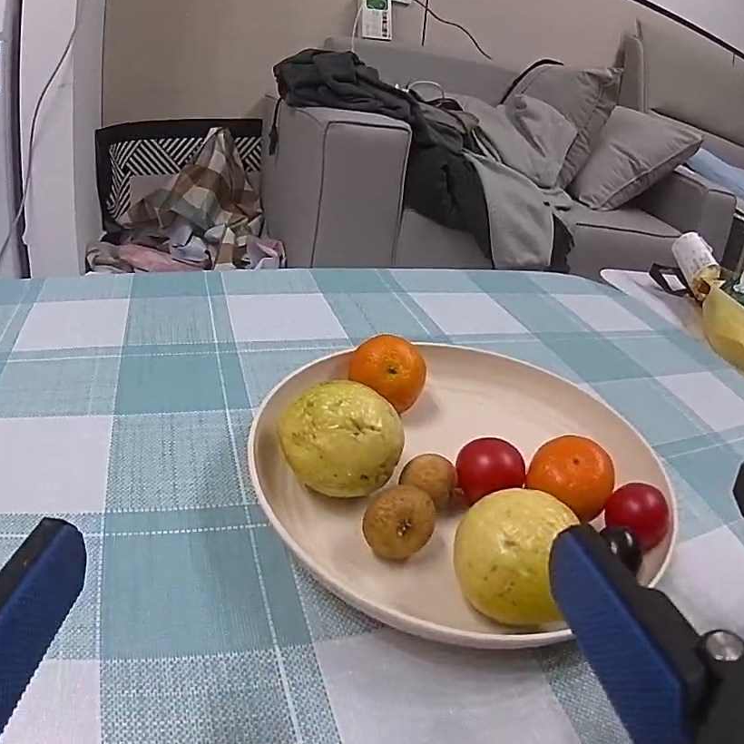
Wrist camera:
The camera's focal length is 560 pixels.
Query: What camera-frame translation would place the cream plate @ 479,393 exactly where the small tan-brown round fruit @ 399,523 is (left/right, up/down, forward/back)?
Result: 64 mm left, 42 mm down and 113 mm back
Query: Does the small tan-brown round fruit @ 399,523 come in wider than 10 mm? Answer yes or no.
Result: yes
